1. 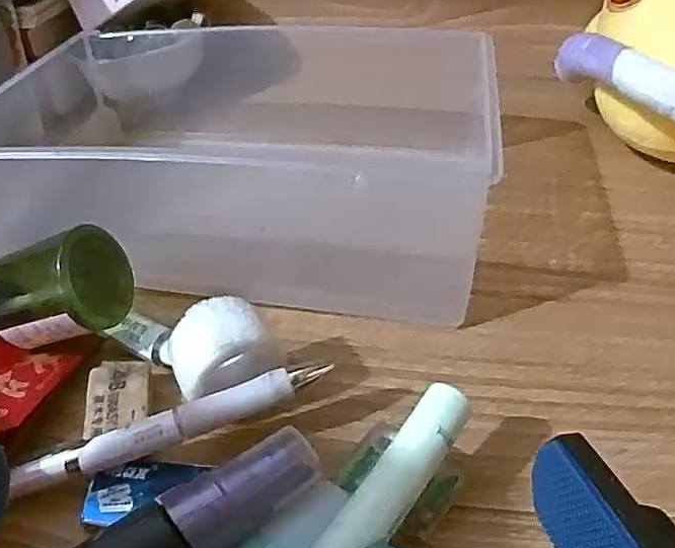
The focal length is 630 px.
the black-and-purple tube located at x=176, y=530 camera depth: 0.154 metres.
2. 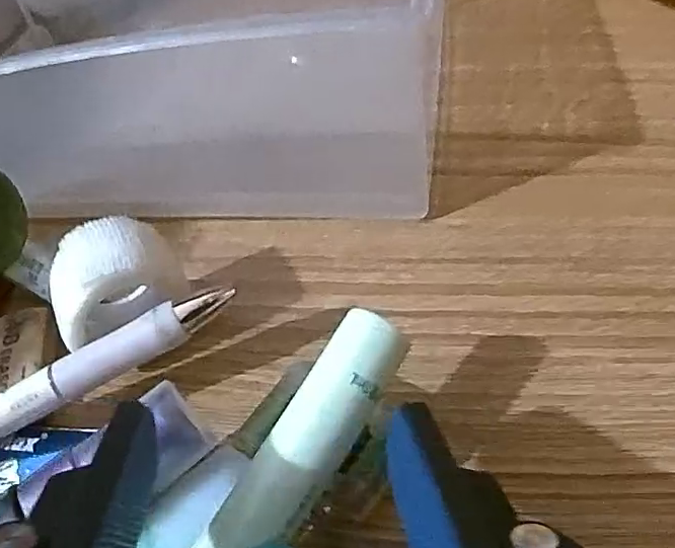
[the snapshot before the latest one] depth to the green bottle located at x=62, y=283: 0.208 metres.
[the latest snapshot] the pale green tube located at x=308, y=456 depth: 0.119 metres.
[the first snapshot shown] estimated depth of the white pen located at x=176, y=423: 0.191 metres.
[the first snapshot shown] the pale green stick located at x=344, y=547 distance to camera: 0.154 metres.
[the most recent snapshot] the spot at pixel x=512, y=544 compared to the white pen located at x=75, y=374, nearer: The spot at pixel x=512, y=544.
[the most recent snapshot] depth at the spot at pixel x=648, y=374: 0.148 metres.
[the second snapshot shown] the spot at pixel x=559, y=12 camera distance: 0.274 metres.
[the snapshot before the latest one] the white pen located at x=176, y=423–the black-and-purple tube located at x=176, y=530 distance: 0.044 metres.
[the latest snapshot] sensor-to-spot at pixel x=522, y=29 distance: 0.267 metres.
